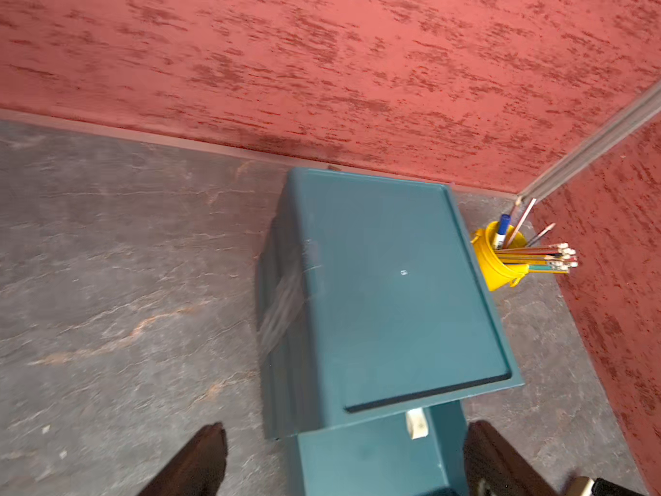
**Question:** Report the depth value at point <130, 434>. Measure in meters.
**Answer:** Approximately 0.351m.

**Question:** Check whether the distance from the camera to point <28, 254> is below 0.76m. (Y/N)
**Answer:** Y.

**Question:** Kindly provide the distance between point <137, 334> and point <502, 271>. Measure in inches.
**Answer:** Approximately 20.6in.

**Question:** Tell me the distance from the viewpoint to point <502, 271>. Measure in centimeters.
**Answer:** Approximately 51.0cm.

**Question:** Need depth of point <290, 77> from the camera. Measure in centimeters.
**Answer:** Approximately 49.7cm.

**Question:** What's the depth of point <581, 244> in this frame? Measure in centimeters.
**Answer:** Approximately 72.3cm.

